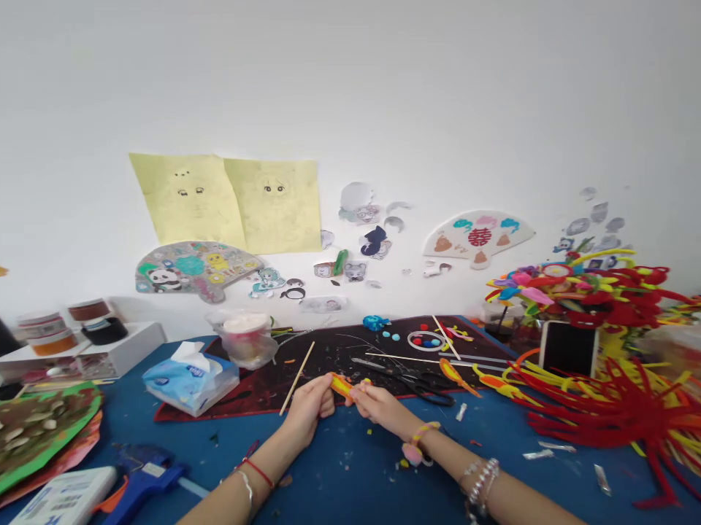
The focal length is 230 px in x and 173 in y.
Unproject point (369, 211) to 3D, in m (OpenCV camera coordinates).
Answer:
(0.047, -0.177, 0.615)

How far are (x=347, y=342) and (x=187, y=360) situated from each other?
351mm

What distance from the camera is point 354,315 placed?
702 millimetres

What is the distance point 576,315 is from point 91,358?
1.12 m

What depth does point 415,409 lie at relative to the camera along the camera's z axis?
38.6cm

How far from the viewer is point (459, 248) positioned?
69.5 centimetres

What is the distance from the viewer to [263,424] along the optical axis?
1.124ft

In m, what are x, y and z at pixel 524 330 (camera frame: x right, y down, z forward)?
(0.412, 0.218, 0.577)

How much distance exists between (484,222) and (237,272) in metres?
0.71

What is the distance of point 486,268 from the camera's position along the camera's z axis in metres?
0.74

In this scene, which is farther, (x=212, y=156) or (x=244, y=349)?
(x=212, y=156)

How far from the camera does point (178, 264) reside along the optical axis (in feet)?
1.89

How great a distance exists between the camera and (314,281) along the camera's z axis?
2.142 feet

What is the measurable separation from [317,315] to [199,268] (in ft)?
1.23

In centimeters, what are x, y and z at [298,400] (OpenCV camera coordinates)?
(-8.1, 28.2, 34.1)

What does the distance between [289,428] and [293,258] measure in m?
0.46

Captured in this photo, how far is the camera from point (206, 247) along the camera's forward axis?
57.0 centimetres

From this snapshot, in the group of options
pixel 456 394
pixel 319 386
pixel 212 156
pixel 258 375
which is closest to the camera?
pixel 319 386

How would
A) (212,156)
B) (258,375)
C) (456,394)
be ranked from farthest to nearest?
1. (212,156)
2. (258,375)
3. (456,394)

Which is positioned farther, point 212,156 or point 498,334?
point 498,334

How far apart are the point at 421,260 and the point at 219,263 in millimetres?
560

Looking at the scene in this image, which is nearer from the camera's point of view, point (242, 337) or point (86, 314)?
point (242, 337)

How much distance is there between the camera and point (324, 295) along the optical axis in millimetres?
672
